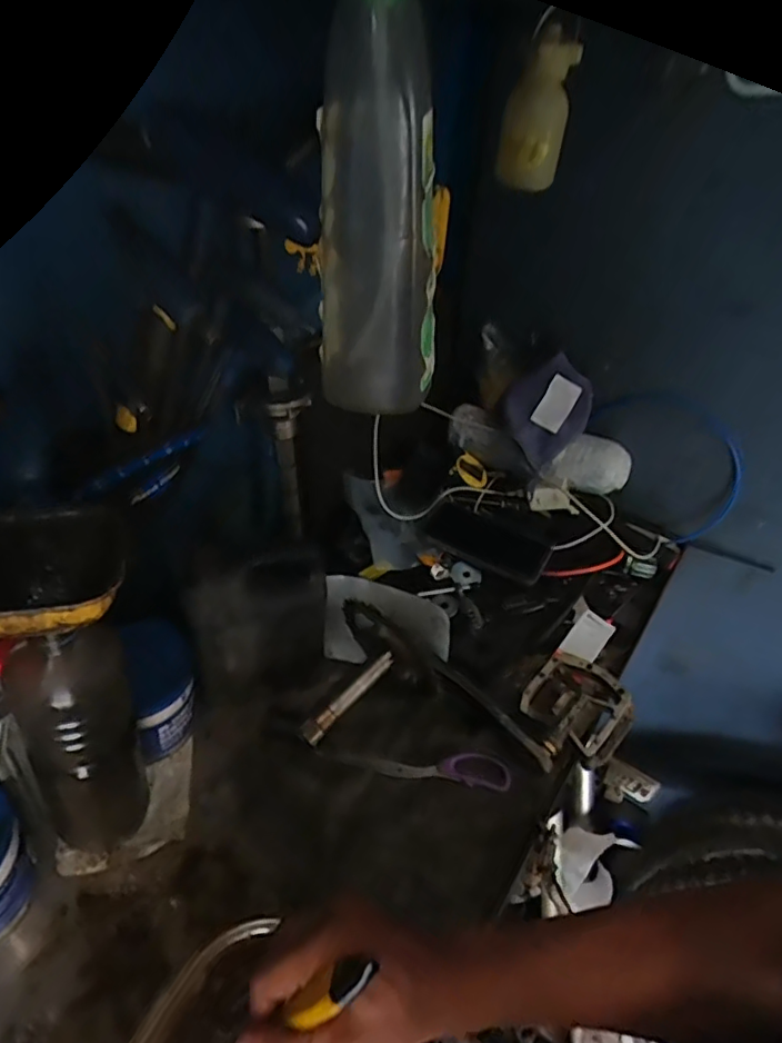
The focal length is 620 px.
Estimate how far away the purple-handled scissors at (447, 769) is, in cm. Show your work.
Opposite edges: (318, 749), (512, 778)
Real size parallel to the image plane ≈ 19.6 cm
Size in pixels = √((512 - 318)² + (778 - 749)²) = 196 px
Distance from the camera = focal length · real size / size in pixels = 620 · 19.6 / 196 = 62.0 cm
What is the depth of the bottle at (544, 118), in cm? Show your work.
Opposite edges: (556, 22), (518, 191)
Real size parallel to the image plane ≈ 11.5 cm
Size in pixels = √((556 - 518)² + (191 - 22)²) = 173 px
Distance from the camera = focal length · real size / size in pixels = 620 · 11.5 / 173 = 41.2 cm
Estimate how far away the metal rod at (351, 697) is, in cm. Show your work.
Opposite edges: (391, 652), (304, 740)
Real size parallel to the image plane ≈ 12.1 cm
Size in pixels = √((391 - 304)² + (740 - 652)²) = 124 px
Distance from the camera = focal length · real size / size in pixels = 620 · 12.1 / 124 = 60.5 cm
